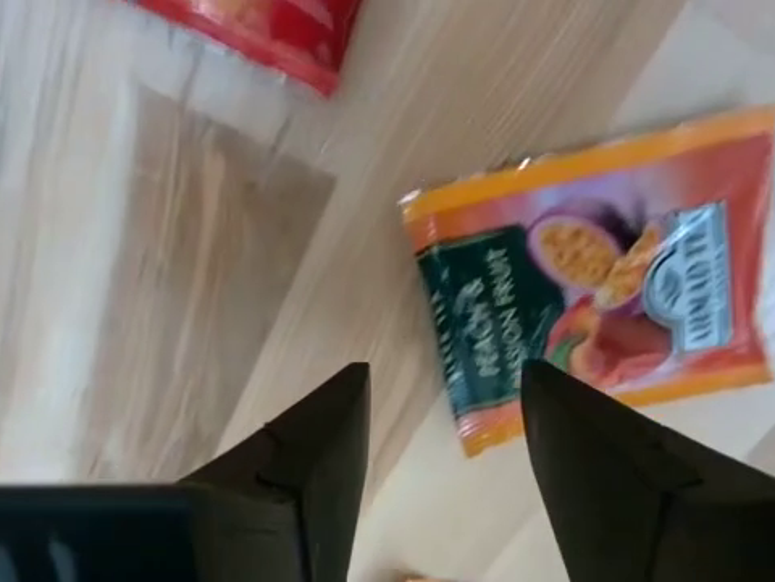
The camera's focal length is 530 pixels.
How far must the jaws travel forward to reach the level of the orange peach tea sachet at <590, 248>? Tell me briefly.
Roughly 1.1 cm ahead of the tips.

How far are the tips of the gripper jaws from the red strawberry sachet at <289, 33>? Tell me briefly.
My estimate: 7.4 cm.

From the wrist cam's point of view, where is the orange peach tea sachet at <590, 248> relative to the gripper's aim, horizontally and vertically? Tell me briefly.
That's 3.0 cm right and 2.7 cm up.

